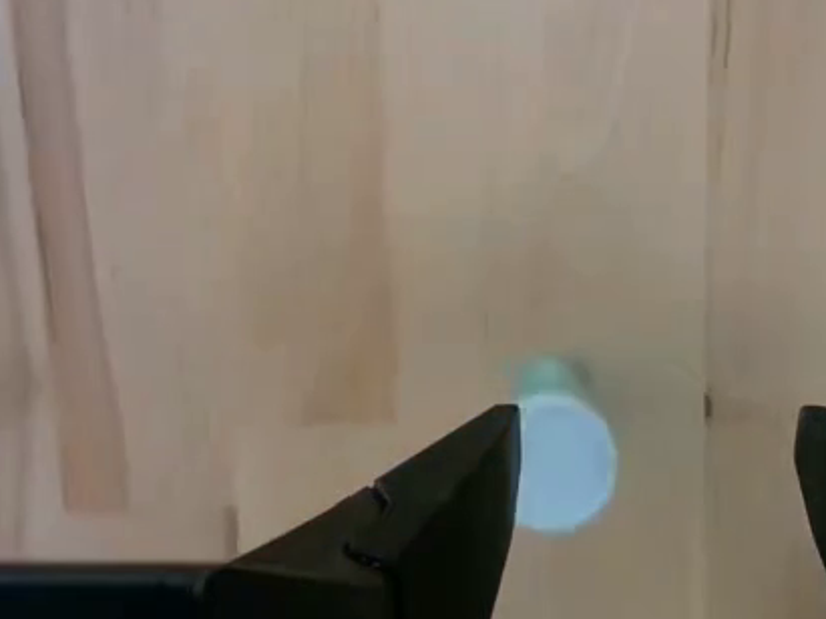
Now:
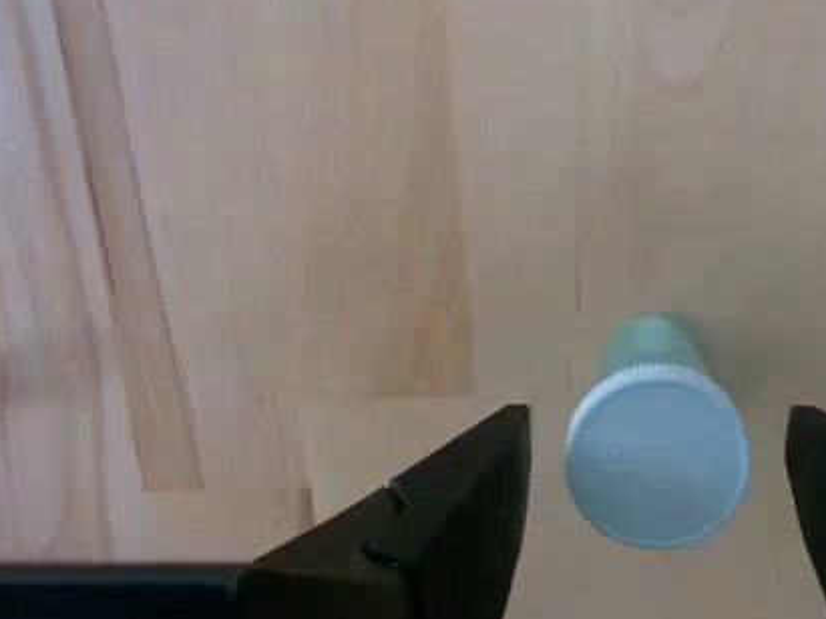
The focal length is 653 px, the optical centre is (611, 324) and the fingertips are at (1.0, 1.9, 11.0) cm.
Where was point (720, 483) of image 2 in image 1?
[595, 495]
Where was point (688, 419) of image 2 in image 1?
[578, 440]
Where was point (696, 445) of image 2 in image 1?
[579, 463]
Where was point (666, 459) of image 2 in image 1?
[561, 469]
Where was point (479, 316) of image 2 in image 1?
[402, 354]
